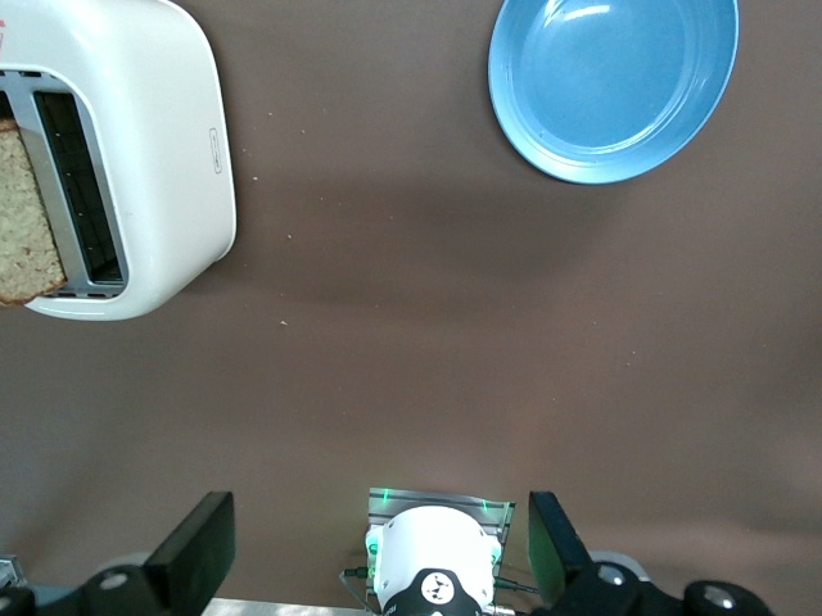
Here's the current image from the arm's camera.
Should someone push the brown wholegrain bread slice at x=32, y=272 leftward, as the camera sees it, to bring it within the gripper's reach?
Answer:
no
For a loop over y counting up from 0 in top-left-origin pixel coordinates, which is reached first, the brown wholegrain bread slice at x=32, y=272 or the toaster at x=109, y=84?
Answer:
the toaster
